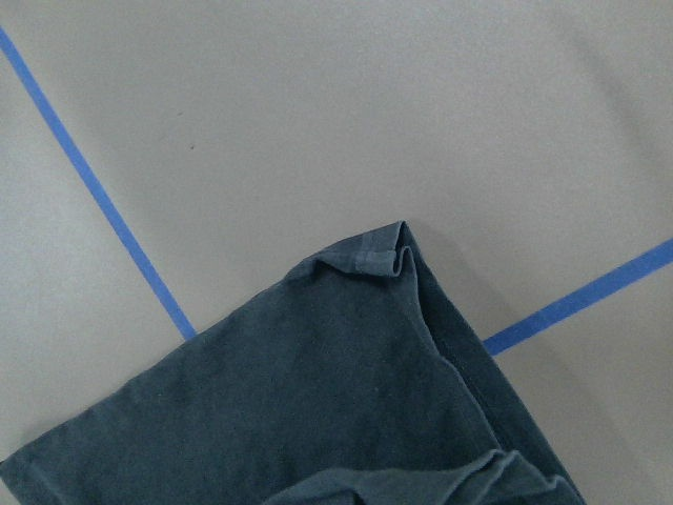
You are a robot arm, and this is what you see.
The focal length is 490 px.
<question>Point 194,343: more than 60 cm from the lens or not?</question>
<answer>Nope.</answer>
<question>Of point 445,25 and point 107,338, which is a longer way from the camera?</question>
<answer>Point 107,338.</answer>
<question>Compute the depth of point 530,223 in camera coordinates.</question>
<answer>24.2 cm.</answer>
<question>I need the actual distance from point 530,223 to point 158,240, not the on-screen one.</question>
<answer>21.6 cm.</answer>
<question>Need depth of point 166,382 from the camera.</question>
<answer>30.9 cm.</answer>
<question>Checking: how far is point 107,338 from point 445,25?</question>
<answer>27.8 cm.</answer>
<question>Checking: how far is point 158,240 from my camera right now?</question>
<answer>30.1 cm.</answer>
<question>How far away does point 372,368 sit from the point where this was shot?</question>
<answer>26.8 cm.</answer>
